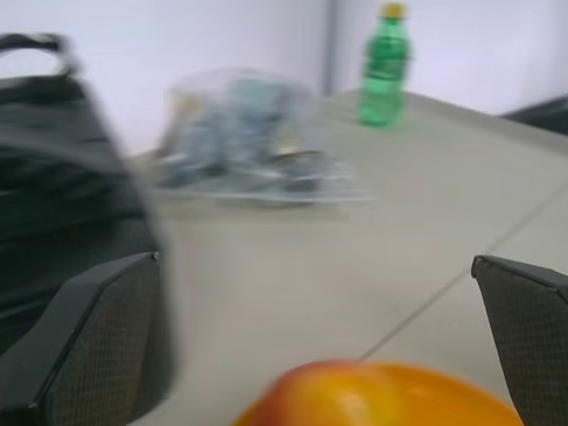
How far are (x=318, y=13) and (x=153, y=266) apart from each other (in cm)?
85.6

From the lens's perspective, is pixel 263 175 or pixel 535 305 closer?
pixel 535 305

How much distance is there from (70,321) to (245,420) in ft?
0.635

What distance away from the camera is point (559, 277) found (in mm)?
82

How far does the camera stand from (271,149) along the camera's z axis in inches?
19.76

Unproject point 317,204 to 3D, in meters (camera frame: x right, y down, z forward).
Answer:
(0.034, -0.008, 0.467)

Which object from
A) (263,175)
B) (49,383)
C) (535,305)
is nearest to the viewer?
(49,383)

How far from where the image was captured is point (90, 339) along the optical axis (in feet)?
0.218

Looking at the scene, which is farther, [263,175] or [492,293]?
[263,175]

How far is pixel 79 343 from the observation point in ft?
0.208

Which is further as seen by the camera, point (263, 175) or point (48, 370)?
point (263, 175)

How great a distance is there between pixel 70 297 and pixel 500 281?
8.1 centimetres

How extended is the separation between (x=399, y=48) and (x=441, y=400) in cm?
57.0

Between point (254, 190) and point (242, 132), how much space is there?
90mm

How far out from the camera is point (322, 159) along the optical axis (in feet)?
1.632

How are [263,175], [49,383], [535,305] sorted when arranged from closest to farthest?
[49,383], [535,305], [263,175]

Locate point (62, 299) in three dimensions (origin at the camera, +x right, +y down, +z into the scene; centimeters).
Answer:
(-3.6, 1.4, 7.3)

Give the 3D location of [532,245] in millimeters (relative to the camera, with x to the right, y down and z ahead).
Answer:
(233, 31, 431)

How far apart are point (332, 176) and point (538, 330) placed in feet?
1.357

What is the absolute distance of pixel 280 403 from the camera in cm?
21.6

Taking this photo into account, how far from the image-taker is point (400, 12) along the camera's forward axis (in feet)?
2.269

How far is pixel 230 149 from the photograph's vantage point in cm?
50.7

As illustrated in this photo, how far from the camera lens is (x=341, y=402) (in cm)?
20.8
